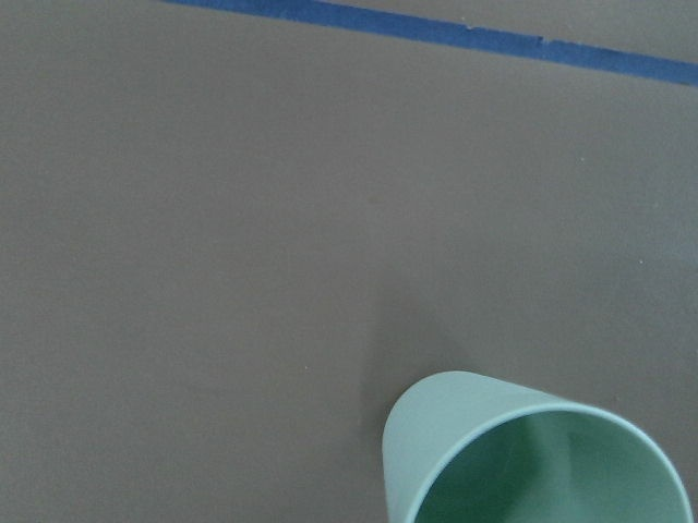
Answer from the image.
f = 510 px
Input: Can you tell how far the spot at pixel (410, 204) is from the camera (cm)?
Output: 20.6 cm
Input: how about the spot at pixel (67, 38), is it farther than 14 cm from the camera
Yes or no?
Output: yes
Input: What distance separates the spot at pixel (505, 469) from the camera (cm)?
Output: 20.3 cm
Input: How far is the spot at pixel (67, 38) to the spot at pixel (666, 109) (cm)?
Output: 24.7 cm
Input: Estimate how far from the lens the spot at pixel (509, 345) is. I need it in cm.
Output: 21.0 cm
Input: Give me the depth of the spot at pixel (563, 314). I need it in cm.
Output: 21.2 cm
